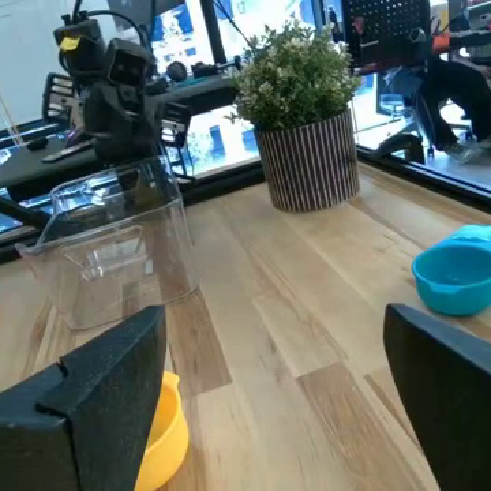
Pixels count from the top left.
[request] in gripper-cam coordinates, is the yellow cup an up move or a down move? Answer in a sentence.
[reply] It has to go down to point at the yellow cup.
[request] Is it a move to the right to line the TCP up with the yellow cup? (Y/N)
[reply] N
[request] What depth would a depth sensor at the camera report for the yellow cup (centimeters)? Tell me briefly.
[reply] Around 26.5cm.
